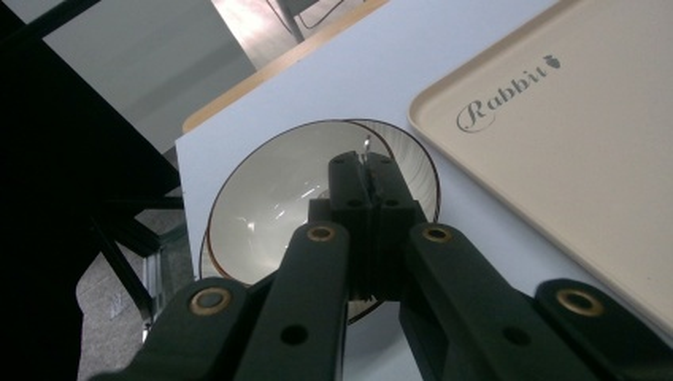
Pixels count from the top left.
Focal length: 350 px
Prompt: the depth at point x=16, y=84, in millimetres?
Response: The camera sees point x=16, y=84 at a depth of 1036 millimetres.

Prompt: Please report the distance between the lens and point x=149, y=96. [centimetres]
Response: In camera coordinates, point x=149, y=96 has a depth of 173.0 centimetres.

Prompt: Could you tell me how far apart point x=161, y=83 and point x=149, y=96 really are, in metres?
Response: Measured in 3D, the distance from point x=161, y=83 to point x=149, y=96 is 0.087 metres.

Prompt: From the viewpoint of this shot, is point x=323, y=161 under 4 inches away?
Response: no

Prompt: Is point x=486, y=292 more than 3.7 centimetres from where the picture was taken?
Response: yes

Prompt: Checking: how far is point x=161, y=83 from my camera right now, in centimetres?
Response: The depth of point x=161, y=83 is 171.8 centimetres.

